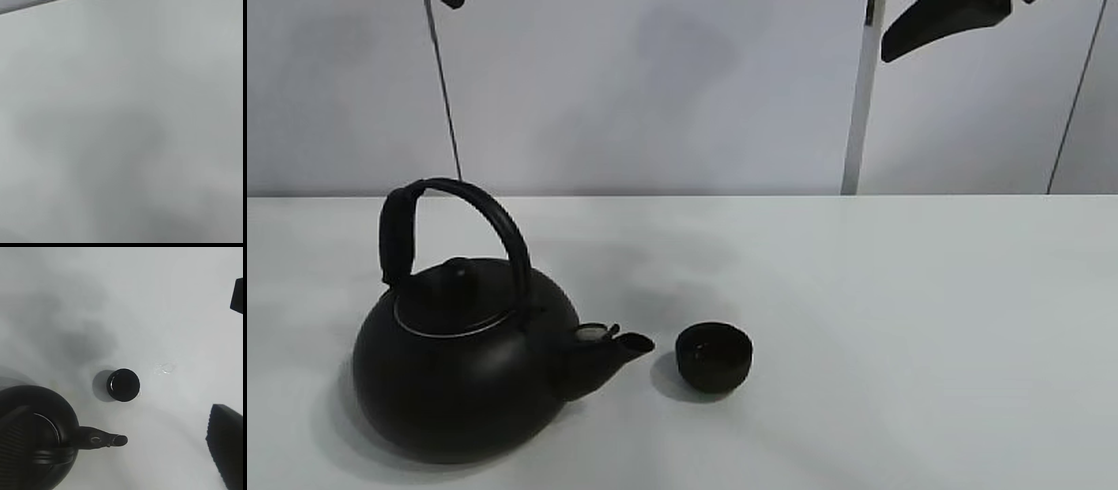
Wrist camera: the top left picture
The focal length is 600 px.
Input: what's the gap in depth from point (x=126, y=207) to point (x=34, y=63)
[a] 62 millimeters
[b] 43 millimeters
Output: [a] 62 millimeters
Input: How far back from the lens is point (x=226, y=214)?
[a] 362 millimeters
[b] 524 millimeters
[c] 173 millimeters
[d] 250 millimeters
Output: [a] 362 millimeters
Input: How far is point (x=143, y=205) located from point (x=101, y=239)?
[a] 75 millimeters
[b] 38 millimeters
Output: [b] 38 millimeters
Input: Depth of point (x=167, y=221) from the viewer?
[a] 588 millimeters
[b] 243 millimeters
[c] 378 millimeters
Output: [c] 378 millimeters
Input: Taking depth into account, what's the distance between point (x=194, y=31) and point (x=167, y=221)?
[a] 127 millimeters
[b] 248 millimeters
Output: [a] 127 millimeters
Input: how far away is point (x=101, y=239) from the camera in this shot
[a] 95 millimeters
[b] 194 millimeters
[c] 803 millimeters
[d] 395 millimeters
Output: [d] 395 millimeters
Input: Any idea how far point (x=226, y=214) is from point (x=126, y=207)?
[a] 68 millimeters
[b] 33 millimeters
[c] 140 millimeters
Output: [a] 68 millimeters
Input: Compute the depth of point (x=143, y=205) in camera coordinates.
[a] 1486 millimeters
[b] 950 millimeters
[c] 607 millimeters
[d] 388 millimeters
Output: [d] 388 millimeters
